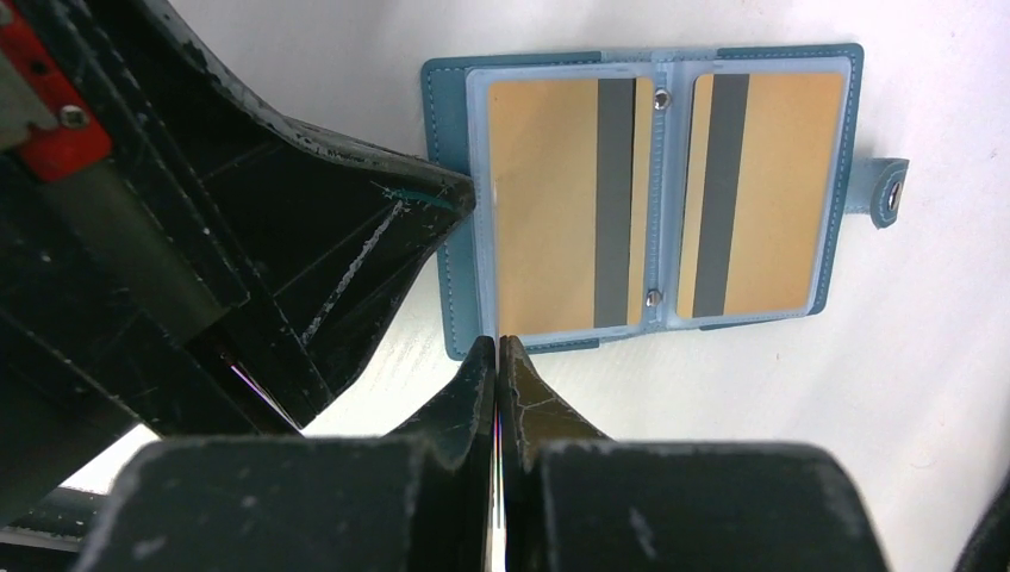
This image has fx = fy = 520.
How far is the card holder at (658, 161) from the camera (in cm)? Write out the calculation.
True size ≈ 9.9 cm
Edges: (659, 50), (679, 328)
Apparent size = √((679 - 659)² + (328 - 50)²) = 279 px
Depth = focal length · true size / apparent size = 520 · 9.9 / 279 = 18.5 cm
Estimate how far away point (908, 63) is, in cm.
19.2
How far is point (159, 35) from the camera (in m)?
0.068
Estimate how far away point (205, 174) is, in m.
0.086
